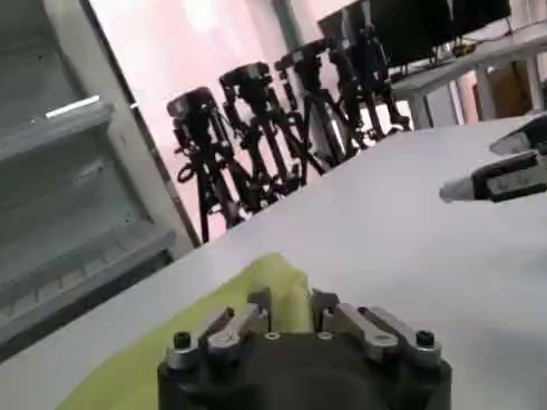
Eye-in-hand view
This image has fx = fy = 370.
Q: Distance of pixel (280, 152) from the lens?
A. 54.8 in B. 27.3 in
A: A. 54.8 in
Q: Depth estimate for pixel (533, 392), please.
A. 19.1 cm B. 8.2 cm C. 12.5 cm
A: A. 19.1 cm
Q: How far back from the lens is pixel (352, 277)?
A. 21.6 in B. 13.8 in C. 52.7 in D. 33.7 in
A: B. 13.8 in
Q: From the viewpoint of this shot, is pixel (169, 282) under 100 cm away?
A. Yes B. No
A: A. Yes
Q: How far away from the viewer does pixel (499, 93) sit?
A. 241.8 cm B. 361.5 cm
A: A. 241.8 cm
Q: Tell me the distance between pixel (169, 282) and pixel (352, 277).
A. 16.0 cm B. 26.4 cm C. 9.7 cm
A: B. 26.4 cm
